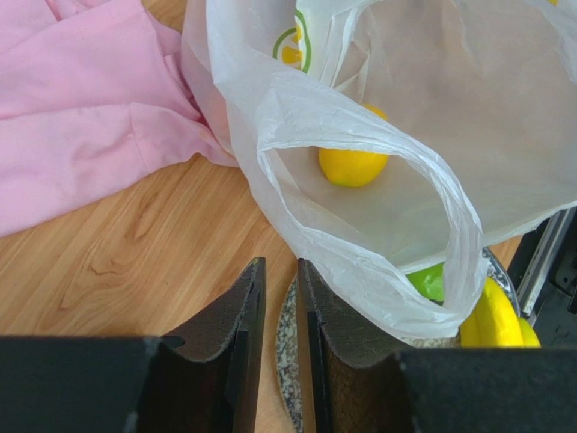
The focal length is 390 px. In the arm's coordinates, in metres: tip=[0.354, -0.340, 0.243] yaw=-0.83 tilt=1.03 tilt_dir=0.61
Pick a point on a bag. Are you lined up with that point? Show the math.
Bag: pixel (398, 99)
Spot straight below the gripper: (233, 272)
Error right in the image ~ 0.176 m
Error up in the image ~ 0.190 m
Image right, in the arm's axes = (cos(yaw), sin(yaw)) = (cos(-0.83), sin(-0.83)) = (0.675, -0.738)
Image up, in the arm's axes = (-sin(yaw), cos(yaw)) = (0.738, 0.675)
Move = error right * image right + error up * image up = 0.176 * (0.675, -0.738) + 0.190 * (0.738, 0.675) = (0.259, -0.002) m
New position = tip + move = (0.354, -0.340) + (0.259, -0.002) = (0.613, -0.342) m
Length of the move = sqrt(0.259**2 + (-0.002)**2) = 0.259 m
Lined up (within 0.02 m)? 0.259 >= 0.02, so no
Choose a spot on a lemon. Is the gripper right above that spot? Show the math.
Lemon: pixel (351, 165)
Spot straight below the gripper: (233, 272)
Error right in the image ~ 0.100 m
Error up in the image ~ 0.097 m
Image right, in the arm's axes = (cos(yaw), sin(yaw)) = (cos(-0.83), sin(-0.83)) = (0.675, -0.738)
Image up, in the arm's axes = (-sin(yaw), cos(yaw)) = (0.738, 0.675)
Move = error right * image right + error up * image up = 0.100 * (0.675, -0.738) + 0.097 * (0.738, 0.675) = (0.139, -0.008) m
New position = tip + move = (0.354, -0.340) + (0.139, -0.008) = (0.493, -0.348) m
Length of the move = sqrt(0.139**2 + (-0.008)**2) = 0.139 m
Lined up (within 0.02 m)? 0.139 >= 0.02, so no
